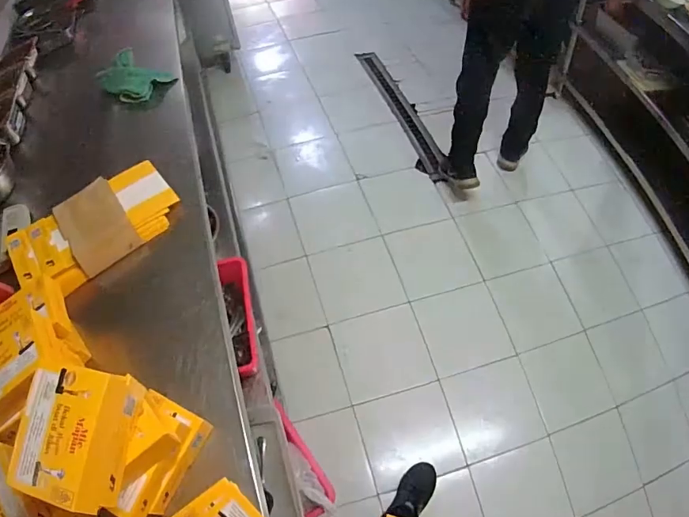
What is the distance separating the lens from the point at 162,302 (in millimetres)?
799

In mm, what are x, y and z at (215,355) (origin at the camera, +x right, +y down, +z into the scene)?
(-201, 149, 728)

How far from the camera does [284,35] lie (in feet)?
8.906

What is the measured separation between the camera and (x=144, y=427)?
1.716 feet

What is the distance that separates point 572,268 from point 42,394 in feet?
5.943

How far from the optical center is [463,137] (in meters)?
1.758

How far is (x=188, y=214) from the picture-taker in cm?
87.2

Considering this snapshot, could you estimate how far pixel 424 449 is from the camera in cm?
140.0

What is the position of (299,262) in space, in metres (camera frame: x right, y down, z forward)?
(-0.165, 0.016, 1.776)

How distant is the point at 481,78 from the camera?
1.630 metres

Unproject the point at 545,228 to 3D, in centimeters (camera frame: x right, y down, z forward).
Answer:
(83.7, -14.8, 191.0)

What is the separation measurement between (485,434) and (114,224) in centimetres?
124.3

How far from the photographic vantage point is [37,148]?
120.6 cm

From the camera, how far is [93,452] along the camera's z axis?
425mm
